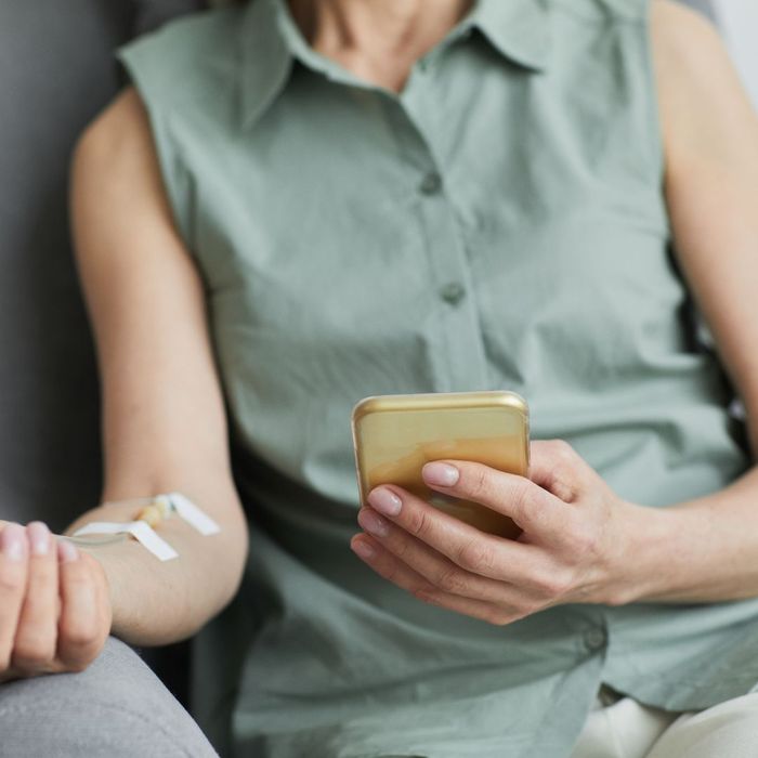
how far the white adhesive tape at (136, 533) from the gold smartphone at (436, 439)
A. 33.1 centimetres B. 18.0 centimetres
Answer: B.
